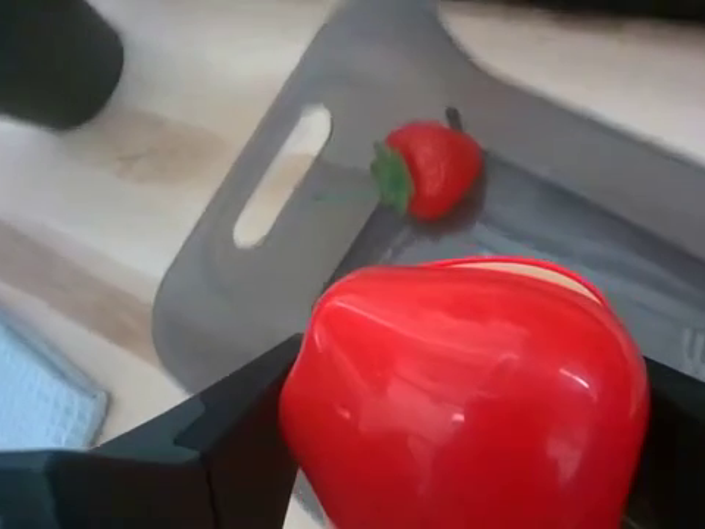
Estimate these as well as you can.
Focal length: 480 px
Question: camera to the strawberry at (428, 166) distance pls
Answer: The strawberry at (428, 166) is at a depth of 18.1 centimeters.

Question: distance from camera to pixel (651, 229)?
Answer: The image puts pixel (651, 229) at a depth of 17.6 centimeters.

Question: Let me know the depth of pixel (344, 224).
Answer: Looking through the camera, pixel (344, 224) is about 21.6 centimeters away.

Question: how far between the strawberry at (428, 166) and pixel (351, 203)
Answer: Measured point to point, the strawberry at (428, 166) and pixel (351, 203) are 4.3 centimeters apart.

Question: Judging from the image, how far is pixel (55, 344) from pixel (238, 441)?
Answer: Pixel (238, 441) lies at a distance from pixel (55, 344) of about 27.0 centimeters.

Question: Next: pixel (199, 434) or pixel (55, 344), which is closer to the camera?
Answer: Weighing pixel (199, 434) against pixel (55, 344) for camera distance, the nearer is pixel (199, 434).

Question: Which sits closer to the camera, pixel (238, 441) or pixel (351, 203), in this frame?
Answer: Between pixel (351, 203) and pixel (238, 441), the nearer to the camera turns out to be pixel (238, 441).

